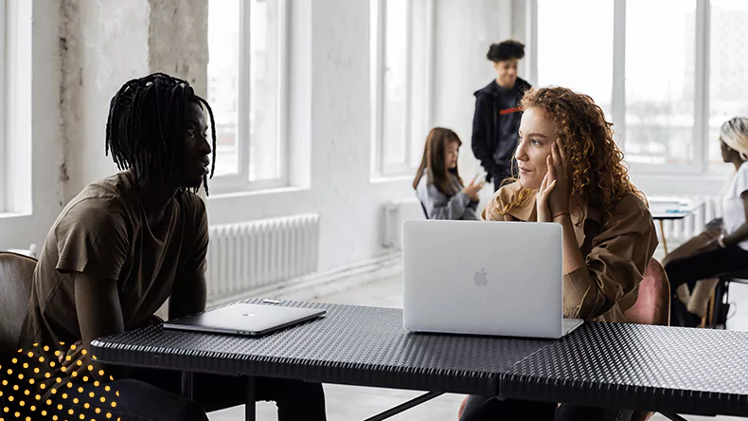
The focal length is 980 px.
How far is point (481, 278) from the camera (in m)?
1.930
